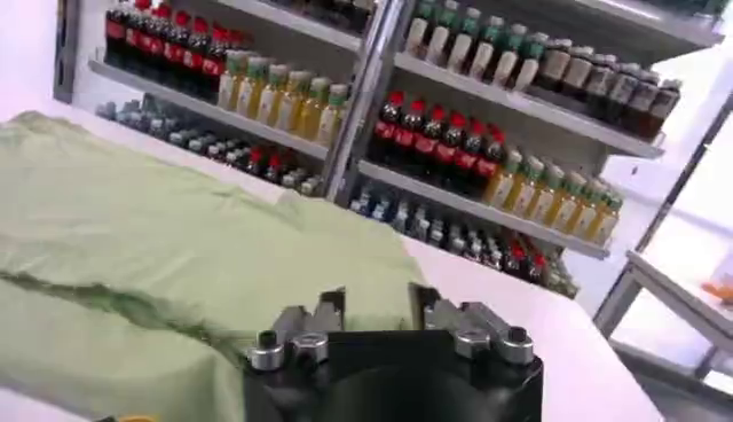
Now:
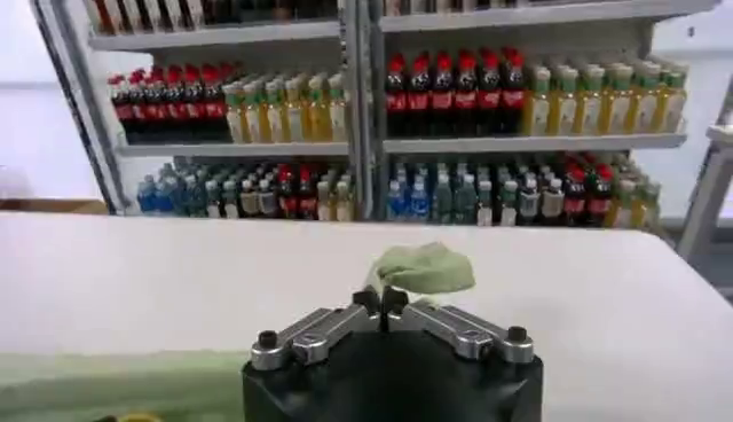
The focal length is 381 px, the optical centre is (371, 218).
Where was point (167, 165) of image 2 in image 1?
[135, 102]
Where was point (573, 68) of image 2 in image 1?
[540, 162]
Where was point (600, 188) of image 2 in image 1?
[531, 273]
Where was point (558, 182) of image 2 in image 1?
[498, 255]
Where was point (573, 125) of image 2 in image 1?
[526, 209]
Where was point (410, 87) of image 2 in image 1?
[402, 122]
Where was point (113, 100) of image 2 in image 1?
[109, 14]
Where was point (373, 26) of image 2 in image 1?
[388, 57]
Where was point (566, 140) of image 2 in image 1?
[516, 220]
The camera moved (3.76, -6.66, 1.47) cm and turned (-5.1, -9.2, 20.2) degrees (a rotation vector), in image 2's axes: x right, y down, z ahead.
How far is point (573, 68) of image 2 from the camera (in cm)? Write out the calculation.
In image 1: (540, 162)
Lens distortion: small
With the camera's turn undone = (540, 162) rotated by (5.1, 9.2, -20.2) degrees = (583, 48)
Shift in y = 48 - 68 = -20 px
Pixels from centre = 48 - 218 = -170 px
Depth = (focal length * move down - pixels from centre * move ahead) / shift = (381 * (-6.66) - (-170) * 1.47) / (-20) = (-2537.46 - (-249.9)) / (-20) = -2287.56 / (-20) = 114.4 cm
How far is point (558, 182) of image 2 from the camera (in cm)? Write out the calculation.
In image 1: (498, 255)
Lens distortion: small
With the camera's turn undone = (498, 255) rotated by (5.1, 9.2, -20.2) degrees = (569, 162)
Shift in y = 162 - 182 = -20 px
Pixels from centre = 162 - 218 = -56 px
Depth = (focal length * move down - pixels from centre * move ahead) / shift = (381 * (-6.66) - (-56) * 1.47) / (-20) = (-2537.46 - (-82.32)) / (-20) = -2455.14 / (-20) = 122.8 cm
